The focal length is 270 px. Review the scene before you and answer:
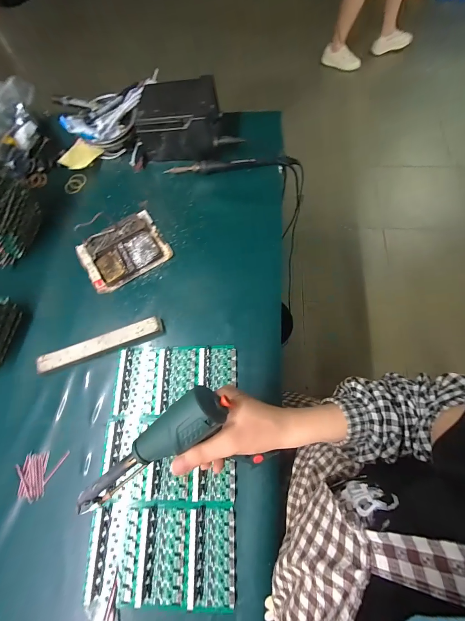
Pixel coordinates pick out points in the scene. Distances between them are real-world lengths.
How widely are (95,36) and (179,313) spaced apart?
1616mm

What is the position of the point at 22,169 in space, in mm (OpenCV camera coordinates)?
(-430, -288, 547)

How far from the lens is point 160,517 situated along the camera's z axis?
1.139 feet

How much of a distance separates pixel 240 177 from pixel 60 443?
1.787ft

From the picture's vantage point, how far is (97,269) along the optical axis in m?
0.473

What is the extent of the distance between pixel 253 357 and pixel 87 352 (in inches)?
10.23

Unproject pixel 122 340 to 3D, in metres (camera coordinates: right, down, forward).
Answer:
(-0.172, 0.046, 0.420)

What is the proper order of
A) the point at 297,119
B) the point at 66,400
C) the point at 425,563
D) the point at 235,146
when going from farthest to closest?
the point at 297,119
the point at 235,146
the point at 66,400
the point at 425,563

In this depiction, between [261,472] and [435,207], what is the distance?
4.895ft

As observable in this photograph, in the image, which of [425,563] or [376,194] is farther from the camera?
[376,194]

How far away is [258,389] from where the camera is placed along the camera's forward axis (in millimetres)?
401

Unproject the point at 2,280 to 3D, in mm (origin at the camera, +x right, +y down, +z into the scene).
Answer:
(-404, -53, 469)

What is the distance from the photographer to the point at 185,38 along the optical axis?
1323 mm

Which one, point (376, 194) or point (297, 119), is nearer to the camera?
point (376, 194)

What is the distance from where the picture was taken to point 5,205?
441mm

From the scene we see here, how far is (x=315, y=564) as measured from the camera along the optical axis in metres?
0.218

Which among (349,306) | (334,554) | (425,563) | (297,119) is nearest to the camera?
(425,563)

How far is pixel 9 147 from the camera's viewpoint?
561 mm

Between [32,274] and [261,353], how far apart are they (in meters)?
0.441

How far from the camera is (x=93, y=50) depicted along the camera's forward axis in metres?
1.205

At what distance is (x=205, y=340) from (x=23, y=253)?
38.4 cm

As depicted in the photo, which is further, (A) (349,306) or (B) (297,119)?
(B) (297,119)

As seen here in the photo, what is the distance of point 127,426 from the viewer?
391mm
